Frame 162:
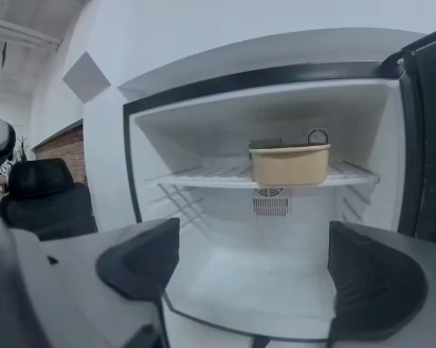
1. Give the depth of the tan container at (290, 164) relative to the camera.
0.171 metres.
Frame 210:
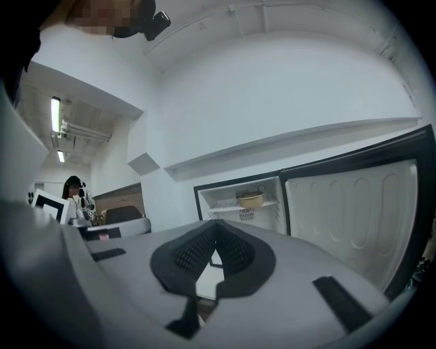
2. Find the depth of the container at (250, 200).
0.430 metres.
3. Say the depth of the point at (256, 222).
0.581 metres.
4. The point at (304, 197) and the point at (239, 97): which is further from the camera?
The point at (239, 97).
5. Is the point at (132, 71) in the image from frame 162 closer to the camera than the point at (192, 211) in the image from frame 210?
Yes.
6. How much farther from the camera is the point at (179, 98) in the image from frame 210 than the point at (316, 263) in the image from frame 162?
0.576 metres.
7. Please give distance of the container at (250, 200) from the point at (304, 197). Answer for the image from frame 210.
0.221 metres.
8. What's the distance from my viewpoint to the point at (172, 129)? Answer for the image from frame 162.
0.312 metres.
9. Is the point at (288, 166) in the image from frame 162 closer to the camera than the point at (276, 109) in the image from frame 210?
Yes.
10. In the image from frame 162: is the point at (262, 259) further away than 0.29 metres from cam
Yes.
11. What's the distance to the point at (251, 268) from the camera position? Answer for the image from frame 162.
0.415 metres.
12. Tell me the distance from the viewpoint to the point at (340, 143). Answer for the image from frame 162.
0.274 metres.
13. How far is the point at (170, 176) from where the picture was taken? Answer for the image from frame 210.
0.993 metres.
